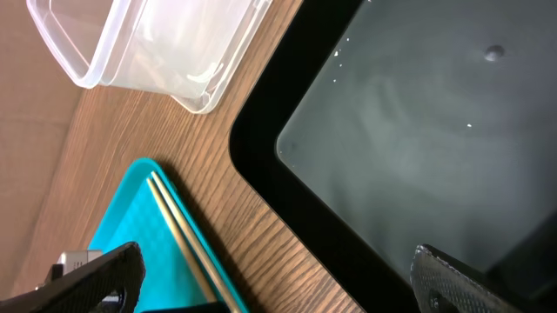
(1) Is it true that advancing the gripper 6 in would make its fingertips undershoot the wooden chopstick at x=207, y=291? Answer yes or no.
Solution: no
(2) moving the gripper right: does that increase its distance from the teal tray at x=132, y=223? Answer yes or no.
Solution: yes
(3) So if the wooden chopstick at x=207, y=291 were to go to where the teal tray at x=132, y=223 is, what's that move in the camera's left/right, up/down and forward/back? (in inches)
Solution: left 4.3 in, then up 1.5 in, then forward 3.5 in
